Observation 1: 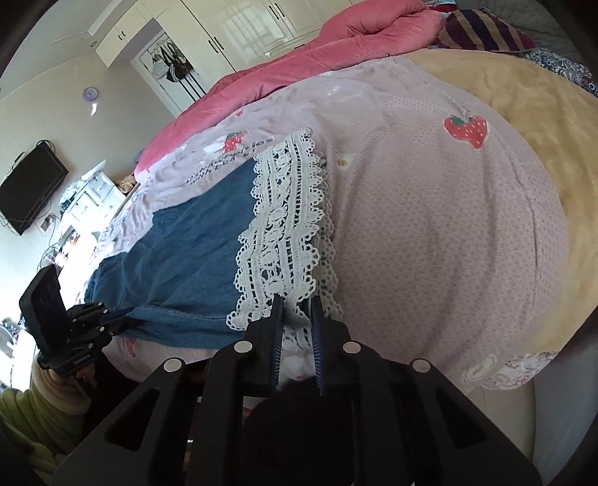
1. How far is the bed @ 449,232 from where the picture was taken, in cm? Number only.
12.5
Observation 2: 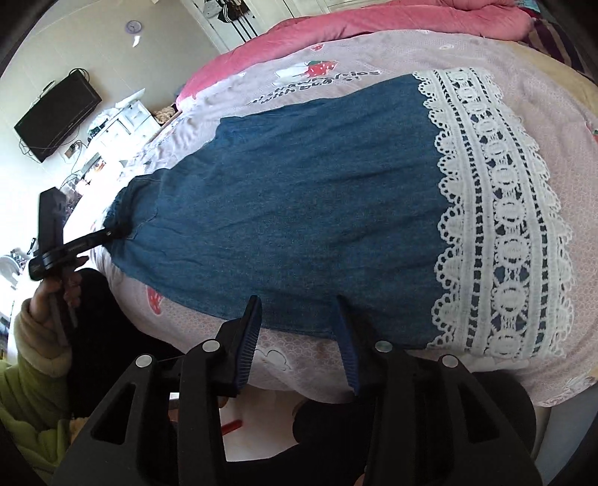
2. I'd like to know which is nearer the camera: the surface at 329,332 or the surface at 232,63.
surface at 329,332
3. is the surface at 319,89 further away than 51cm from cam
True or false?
False.
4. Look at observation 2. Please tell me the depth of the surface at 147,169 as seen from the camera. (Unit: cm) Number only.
46.8
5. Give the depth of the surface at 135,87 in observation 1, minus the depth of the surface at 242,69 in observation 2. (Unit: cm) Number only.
144.4
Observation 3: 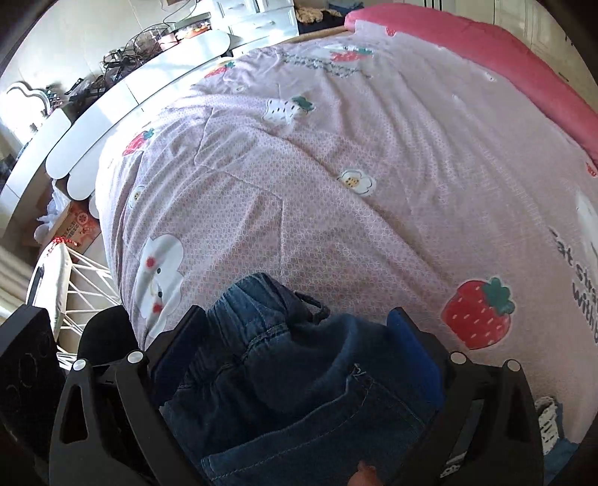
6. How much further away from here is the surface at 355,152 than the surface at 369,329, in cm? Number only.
10.6
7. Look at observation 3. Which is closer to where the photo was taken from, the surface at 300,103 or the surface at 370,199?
surface at 370,199
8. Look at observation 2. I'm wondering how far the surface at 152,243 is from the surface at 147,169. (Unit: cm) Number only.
39.0
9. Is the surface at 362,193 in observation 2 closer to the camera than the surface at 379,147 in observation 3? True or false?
True.
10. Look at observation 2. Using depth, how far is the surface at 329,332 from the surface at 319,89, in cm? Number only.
30.8
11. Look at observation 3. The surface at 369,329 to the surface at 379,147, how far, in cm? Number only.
17.8
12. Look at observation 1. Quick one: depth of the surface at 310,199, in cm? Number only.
16.5
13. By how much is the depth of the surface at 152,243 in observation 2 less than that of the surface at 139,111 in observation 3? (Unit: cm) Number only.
58.8
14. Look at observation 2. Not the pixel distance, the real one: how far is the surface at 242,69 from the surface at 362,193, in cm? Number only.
82.9
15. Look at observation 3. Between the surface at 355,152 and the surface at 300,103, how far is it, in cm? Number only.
11.7
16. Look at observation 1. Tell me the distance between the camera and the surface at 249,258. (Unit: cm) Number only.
16.7
